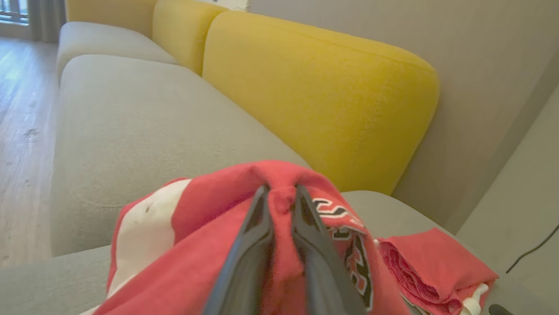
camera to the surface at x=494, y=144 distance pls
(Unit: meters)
0.689 m

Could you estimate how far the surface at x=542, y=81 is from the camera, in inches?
24.1 in

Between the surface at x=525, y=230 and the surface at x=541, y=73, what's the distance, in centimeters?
42.5 cm

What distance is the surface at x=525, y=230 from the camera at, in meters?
0.699 m

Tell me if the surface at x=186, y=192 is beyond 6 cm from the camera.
yes

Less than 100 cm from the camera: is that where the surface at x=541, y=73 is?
yes

